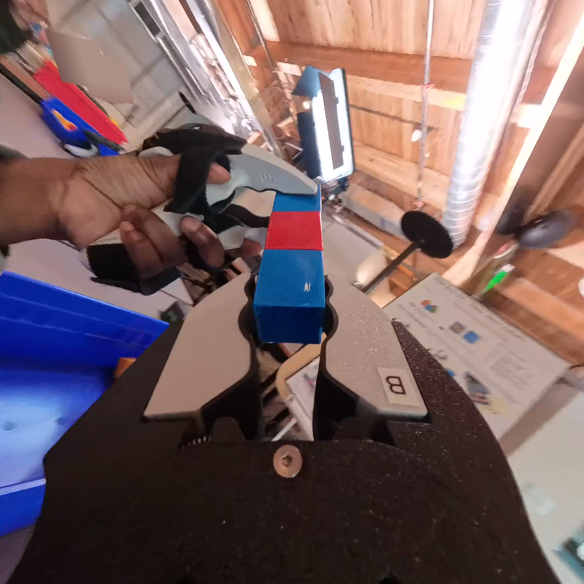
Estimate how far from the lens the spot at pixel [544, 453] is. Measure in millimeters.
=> Its depth is about 3178 mm.
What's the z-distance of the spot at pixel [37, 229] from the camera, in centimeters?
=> Looks like 15.3 cm.
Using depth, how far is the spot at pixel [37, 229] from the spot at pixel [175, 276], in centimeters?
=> Best guess: 8.3 cm.
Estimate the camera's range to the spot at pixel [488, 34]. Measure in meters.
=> I'd estimate 1.274 m.
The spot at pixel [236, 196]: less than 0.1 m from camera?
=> no
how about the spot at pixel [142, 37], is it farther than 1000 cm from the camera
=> no
